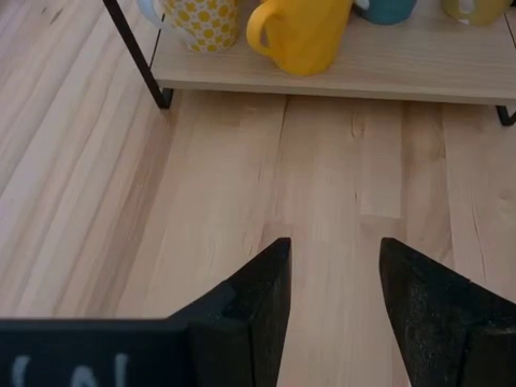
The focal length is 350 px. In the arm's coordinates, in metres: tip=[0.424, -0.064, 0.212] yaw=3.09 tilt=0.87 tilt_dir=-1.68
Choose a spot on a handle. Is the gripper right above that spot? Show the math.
Handle: at (254, 33)
Spot straight below the gripper: (304, 345)
Gap right in the picture ≈ -0.052 m
Gap up in the picture ≈ 0.223 m
Picture right, in the arm's axes = (cos(yaw), sin(yaw)) = (cos(3.09), sin(3.09)) = (-0.999, 0.052)
Picture up, in the arm's axes = (-sin(yaw), cos(yaw)) = (-0.052, -0.999)
Move = gap right × picture right + gap up × picture up = -0.052 × (-0.999, 0.052) + 0.223 × (-0.052, -0.999) = (0.040, -0.225) m
Goal = tip + move = (0.424, -0.064) + (0.040, -0.225) = (0.464, -0.289) m
Distance to move = √(0.040² + (-0.225)²) = 0.229 m
Lined up (within 0.02 m)? 0.229 ≥ 0.02, so no
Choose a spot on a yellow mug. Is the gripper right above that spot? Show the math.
Yellow mug: at (301, 23)
Spot straight below the gripper: (304, 345)
Gap right in the picture ≈ -0.013 m
Gap up in the picture ≈ 0.243 m
Picture right, in the arm's axes = (cos(yaw), sin(yaw)) = (cos(3.09), sin(3.09)) = (-0.999, 0.052)
Picture up, in the arm's axes = (-sin(yaw), cos(yaw)) = (-0.052, -0.999)
Move = gap right × picture right + gap up × picture up = -0.013 × (-0.999, 0.052) + 0.243 × (-0.052, -0.999) = (0.000, -0.243) m
Goal = tip + move = (0.424, -0.064) + (0.000, -0.243) = (0.424, -0.307) m
Distance to move = √(0.000² + (-0.243)²) = 0.243 m
Lined up (within 0.02 m)? 0.243 ≥ 0.02, so no
